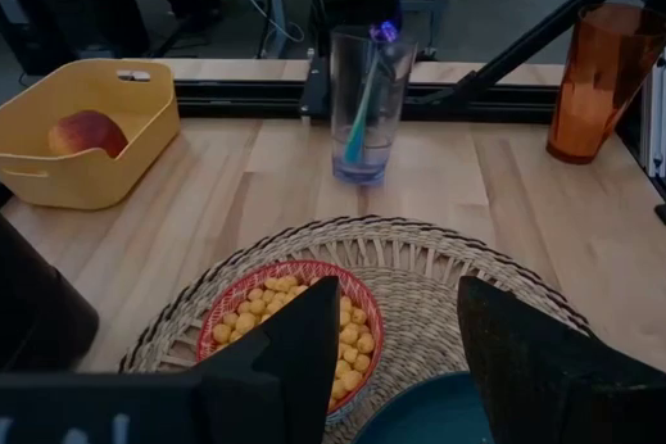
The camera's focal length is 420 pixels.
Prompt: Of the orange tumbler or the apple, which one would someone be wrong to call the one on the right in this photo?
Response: the apple

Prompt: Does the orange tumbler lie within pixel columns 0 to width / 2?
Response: no

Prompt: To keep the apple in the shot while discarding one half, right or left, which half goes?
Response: right

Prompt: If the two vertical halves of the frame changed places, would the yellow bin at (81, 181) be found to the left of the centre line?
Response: no

